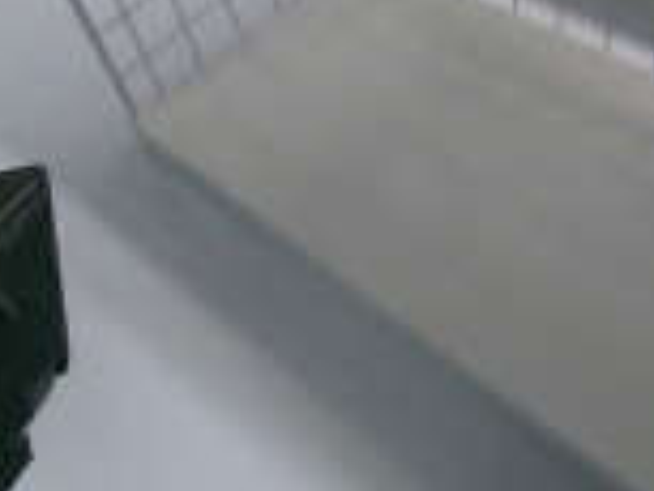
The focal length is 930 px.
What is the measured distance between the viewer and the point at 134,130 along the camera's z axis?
44.6cm

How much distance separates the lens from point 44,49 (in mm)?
501

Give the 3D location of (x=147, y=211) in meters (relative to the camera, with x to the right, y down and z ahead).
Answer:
(-0.078, -0.016, 0.413)

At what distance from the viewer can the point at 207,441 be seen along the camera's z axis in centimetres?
34.0

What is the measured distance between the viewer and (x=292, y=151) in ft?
1.287

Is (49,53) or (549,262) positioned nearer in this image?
(549,262)

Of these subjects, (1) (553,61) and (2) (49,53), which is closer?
(1) (553,61)

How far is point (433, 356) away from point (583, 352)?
5.4 cm

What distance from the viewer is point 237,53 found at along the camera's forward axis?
0.441 m

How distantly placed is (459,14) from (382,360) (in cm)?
17.3

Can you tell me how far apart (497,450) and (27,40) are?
0.347m

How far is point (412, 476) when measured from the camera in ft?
1.022

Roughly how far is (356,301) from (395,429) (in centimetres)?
5.5

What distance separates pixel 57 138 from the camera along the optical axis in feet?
1.495

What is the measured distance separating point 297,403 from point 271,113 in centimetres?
13.6

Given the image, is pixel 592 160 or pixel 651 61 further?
pixel 651 61

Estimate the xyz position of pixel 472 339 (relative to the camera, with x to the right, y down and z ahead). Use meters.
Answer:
(0.050, 0.032, 0.318)

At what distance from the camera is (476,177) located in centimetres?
36.0

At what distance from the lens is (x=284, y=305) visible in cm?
36.6

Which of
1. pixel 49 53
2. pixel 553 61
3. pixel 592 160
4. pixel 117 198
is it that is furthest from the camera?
pixel 49 53

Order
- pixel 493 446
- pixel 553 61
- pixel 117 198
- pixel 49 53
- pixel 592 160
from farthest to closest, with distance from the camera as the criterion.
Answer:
pixel 49 53 > pixel 117 198 > pixel 553 61 > pixel 592 160 > pixel 493 446

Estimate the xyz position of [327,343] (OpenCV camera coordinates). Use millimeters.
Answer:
(1, 36, 350)

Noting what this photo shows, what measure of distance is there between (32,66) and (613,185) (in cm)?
31.3
